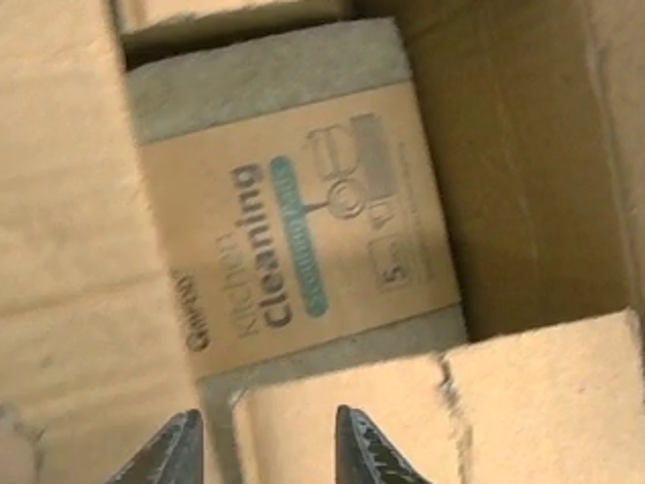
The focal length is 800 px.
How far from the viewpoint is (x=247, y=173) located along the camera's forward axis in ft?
0.84

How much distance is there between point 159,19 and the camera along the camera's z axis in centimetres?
18.1

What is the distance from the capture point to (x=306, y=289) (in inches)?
10.18

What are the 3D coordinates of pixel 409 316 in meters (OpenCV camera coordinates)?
(0.029, 0.025, 0.268)

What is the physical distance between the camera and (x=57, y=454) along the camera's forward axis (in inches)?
6.30

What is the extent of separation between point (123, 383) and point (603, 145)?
0.13m

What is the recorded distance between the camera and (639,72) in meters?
0.20

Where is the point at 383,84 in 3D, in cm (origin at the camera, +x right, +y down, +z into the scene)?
(2.0, -5.1, 26.9)

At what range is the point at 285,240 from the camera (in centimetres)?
25.8

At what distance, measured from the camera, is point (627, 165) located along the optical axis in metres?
0.20

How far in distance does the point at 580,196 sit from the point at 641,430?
63mm

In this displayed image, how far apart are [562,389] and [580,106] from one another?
0.07 metres

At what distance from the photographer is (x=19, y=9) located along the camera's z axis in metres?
0.16

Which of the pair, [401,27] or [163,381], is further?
[401,27]

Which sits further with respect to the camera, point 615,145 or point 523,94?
point 523,94

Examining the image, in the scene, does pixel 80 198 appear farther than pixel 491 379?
No

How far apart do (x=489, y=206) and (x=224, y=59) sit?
0.10 m

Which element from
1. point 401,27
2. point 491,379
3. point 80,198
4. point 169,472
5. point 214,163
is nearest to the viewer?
point 169,472

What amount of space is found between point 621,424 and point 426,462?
0.169ft

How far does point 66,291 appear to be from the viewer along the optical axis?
0.539 ft

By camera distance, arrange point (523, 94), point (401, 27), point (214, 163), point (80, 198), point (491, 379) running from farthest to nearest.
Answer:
point (401, 27) > point (214, 163) > point (523, 94) > point (491, 379) > point (80, 198)

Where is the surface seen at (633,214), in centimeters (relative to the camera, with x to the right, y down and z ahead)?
(7.7, -0.6, 20.3)

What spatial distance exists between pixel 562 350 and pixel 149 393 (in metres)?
0.10
